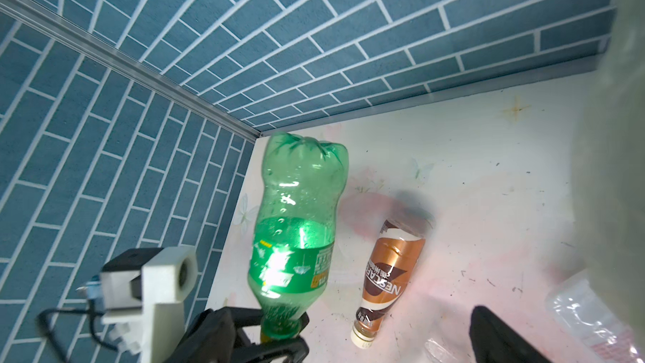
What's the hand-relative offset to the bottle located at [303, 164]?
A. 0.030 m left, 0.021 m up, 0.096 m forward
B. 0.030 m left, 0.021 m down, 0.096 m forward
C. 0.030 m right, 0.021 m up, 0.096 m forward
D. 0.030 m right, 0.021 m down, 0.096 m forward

A. 0.030 m left, 0.021 m up, 0.096 m forward

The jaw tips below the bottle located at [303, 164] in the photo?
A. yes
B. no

A. yes

